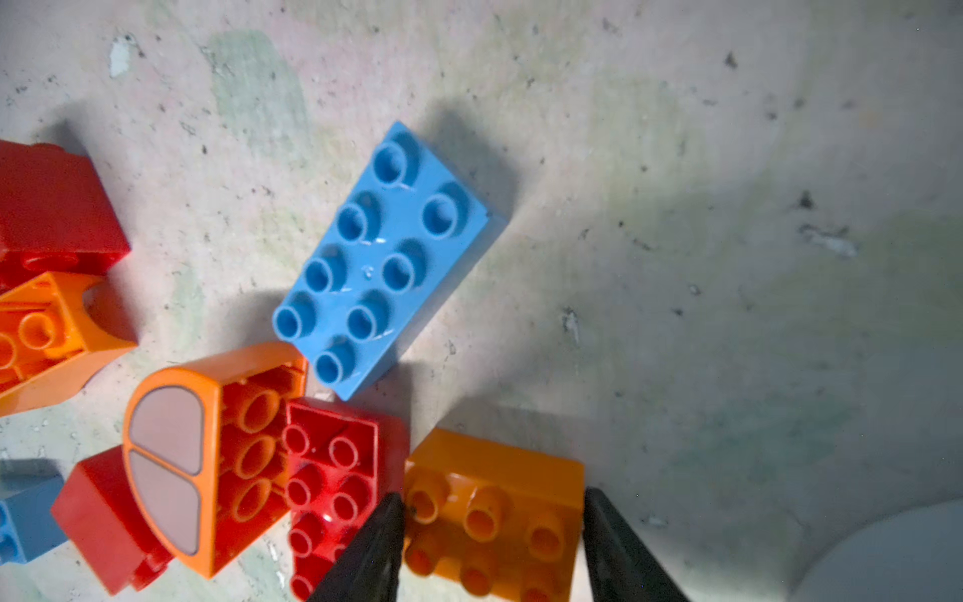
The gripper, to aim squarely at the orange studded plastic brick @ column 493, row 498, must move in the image up.
